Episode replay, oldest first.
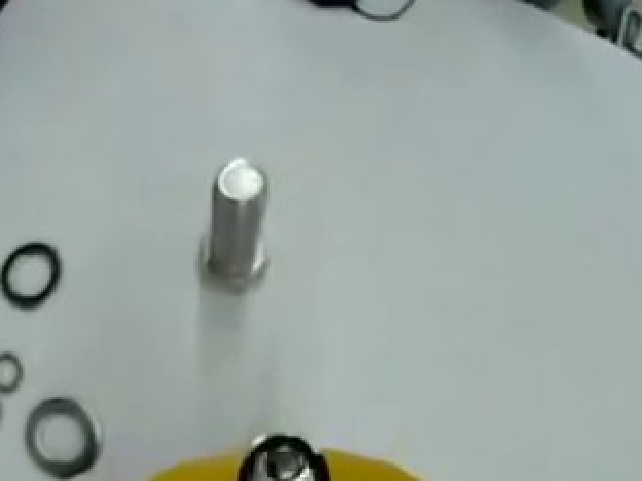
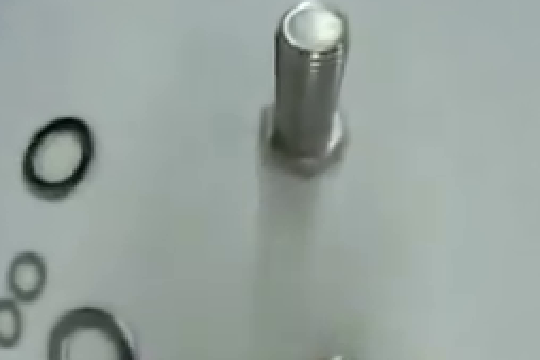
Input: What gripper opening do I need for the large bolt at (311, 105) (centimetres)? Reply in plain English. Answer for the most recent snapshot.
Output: roughly 1.9 cm
